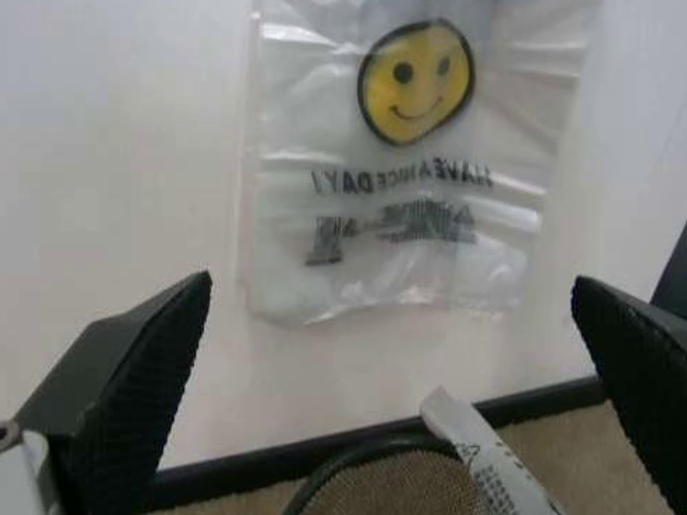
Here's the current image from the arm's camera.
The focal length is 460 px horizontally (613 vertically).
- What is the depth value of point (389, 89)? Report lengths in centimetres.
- About 40.5 cm.
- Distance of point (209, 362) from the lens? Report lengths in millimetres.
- Point (209, 362) sits about 498 mm away.
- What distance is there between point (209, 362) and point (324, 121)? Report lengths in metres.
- Straight line: 0.237 m.
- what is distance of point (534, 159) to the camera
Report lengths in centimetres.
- Its depth is about 45.7 cm.
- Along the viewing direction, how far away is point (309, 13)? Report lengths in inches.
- Its depth is about 14.6 in.
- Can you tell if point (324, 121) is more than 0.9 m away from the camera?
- no
